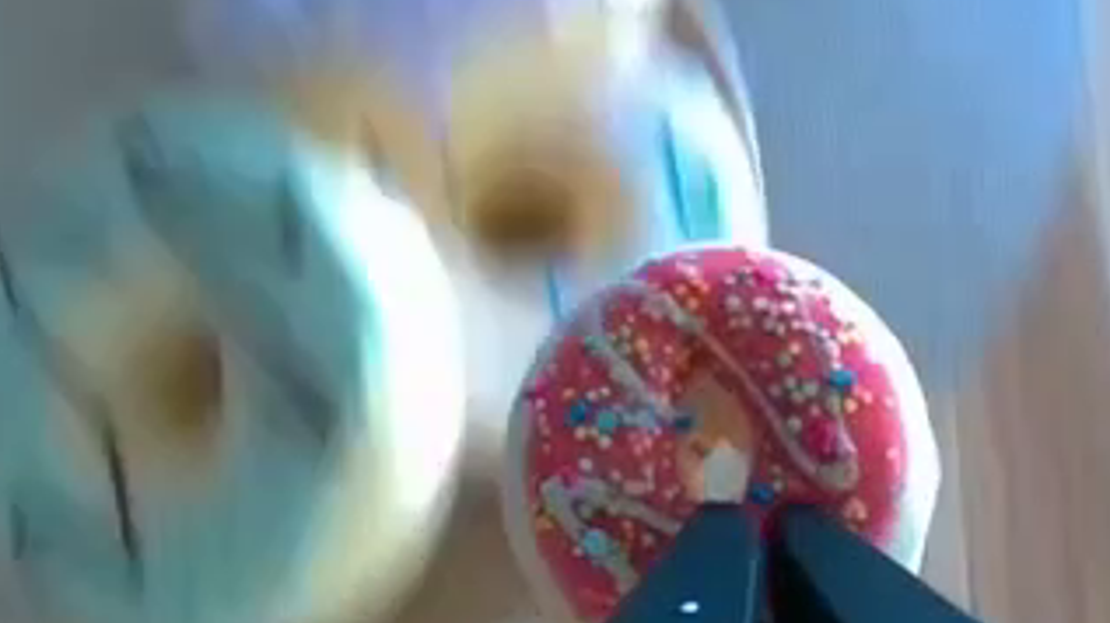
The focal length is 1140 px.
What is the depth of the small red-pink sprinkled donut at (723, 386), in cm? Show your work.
True size ~ 4.2 cm
Opposite edges: (510, 462), (920, 388)
Size in pixels = sqrt((920 - 510)**2 + (462 - 388)**2) = 417 px
Depth = focal length * true size / size in pixels = 1140 * 4.2 / 417 = 11.5 cm
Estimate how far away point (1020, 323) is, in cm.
26.1
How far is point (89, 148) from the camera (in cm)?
16.7
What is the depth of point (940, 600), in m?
0.082
